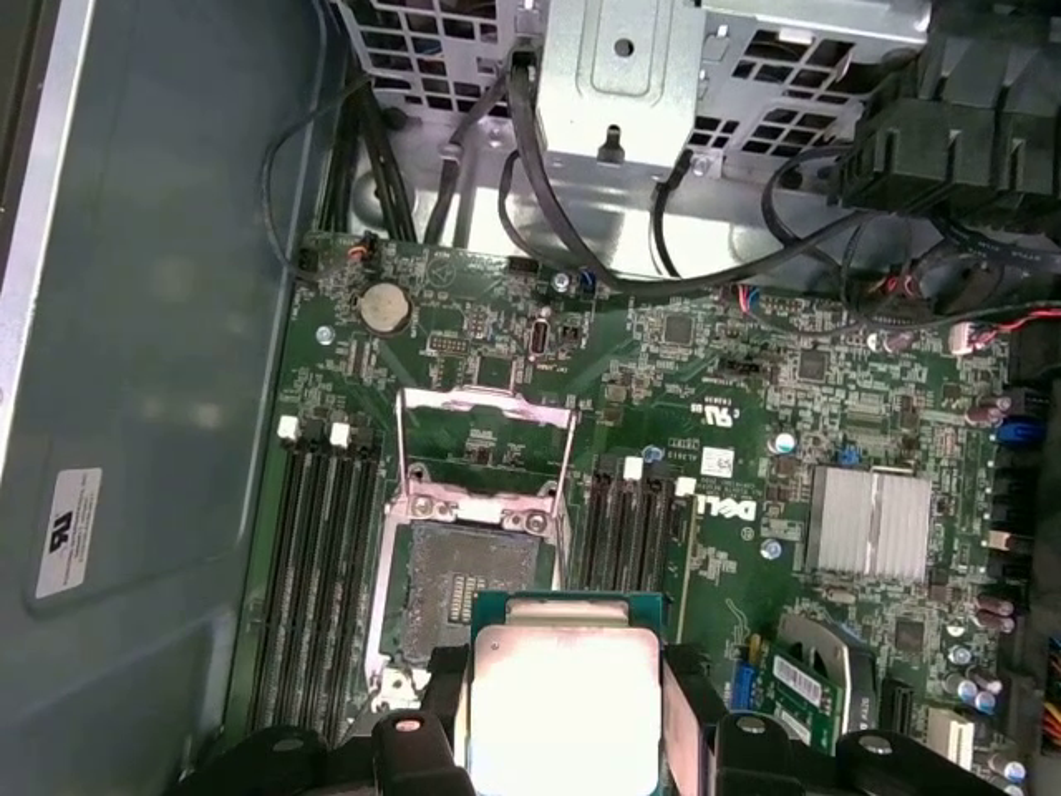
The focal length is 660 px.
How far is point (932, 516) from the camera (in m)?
0.272
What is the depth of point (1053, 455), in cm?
24.4
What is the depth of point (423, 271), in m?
0.277
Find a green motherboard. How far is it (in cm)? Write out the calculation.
Position in the image: (713, 415)
Edges: (262, 483), (984, 578)
Apparent size = √((984 − 262)² + (578 − 483)²) = 728 px
Physical size ≈ 30.0 cm
Distance = focal length × physical size / apparent size = 660 × 30.0 / 728 = 27.2 cm
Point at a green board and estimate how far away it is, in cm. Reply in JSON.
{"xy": [687, 380], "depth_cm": 27.5}
